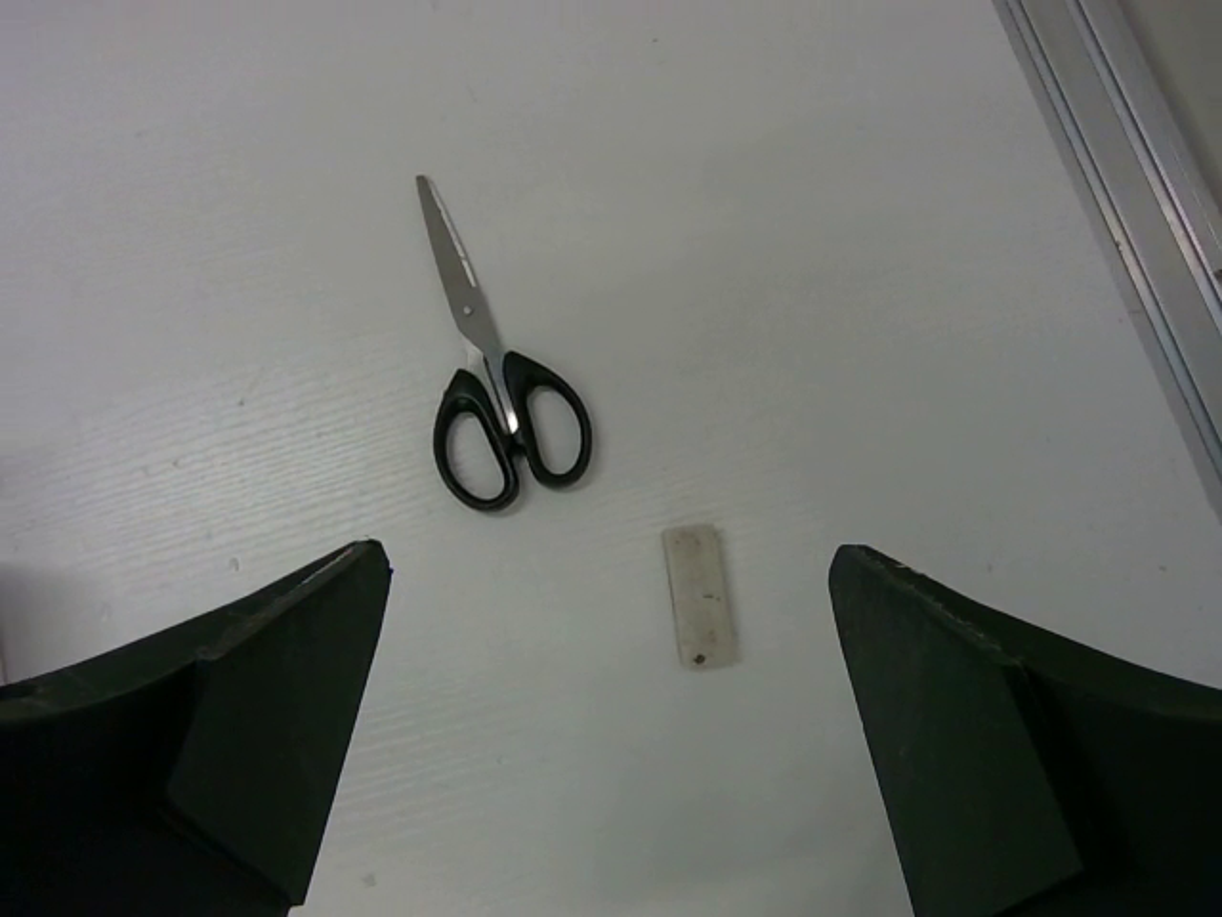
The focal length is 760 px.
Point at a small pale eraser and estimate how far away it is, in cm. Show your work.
Pixel: (707, 635)
Endpoints: (690, 525), (711, 667)
Apparent size = √((711 - 690)² + (667 - 525)²) = 144 px
Actual size ≈ 5.4 cm
Distance = focal length · actual size / apparent size = 760 · 5.4 / 144 = 28.5 cm
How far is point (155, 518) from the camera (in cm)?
30.3
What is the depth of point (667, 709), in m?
0.29
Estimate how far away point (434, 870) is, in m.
0.28
